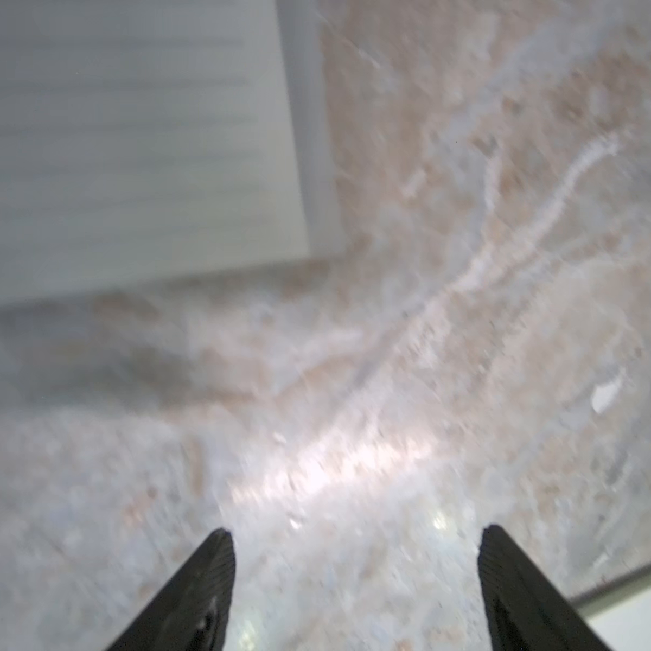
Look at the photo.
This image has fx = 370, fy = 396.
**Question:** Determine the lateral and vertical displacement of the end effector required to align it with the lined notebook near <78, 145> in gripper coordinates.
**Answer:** Left 71 mm and up 85 mm.

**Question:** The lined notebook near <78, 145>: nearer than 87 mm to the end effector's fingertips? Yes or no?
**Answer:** No.

